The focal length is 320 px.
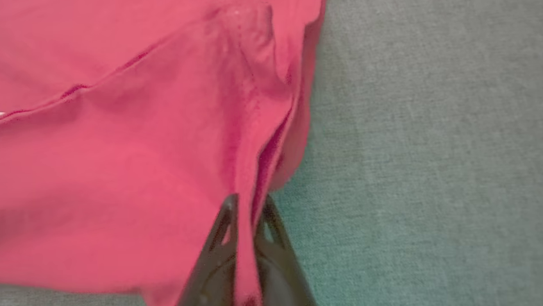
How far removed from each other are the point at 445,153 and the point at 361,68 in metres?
0.058

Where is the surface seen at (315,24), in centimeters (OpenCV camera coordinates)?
(2.2, -6.6, 17.1)

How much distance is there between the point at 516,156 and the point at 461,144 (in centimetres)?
2.5

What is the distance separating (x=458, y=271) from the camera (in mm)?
138

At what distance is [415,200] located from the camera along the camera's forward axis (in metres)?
0.148

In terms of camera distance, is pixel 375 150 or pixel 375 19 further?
pixel 375 19

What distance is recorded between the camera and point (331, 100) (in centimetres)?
16.6

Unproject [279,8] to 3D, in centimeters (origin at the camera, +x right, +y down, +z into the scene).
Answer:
(0.4, -7.8, 17.8)

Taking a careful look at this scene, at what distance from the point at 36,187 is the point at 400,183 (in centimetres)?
17.4

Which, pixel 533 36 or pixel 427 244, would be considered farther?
pixel 533 36

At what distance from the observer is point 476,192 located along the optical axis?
149 mm

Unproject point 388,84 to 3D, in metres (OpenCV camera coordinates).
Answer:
(0.059, -0.035, 0.169)

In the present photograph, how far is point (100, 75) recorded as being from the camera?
16.7 cm

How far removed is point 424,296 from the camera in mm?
136

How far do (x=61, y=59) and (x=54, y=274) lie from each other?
12.0 centimetres

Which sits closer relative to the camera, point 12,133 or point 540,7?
point 12,133

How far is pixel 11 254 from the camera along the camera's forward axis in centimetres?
14.0

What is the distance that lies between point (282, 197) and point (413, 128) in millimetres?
72

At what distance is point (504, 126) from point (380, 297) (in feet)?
0.335

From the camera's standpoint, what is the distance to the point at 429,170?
153 millimetres

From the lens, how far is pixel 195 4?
0.613ft
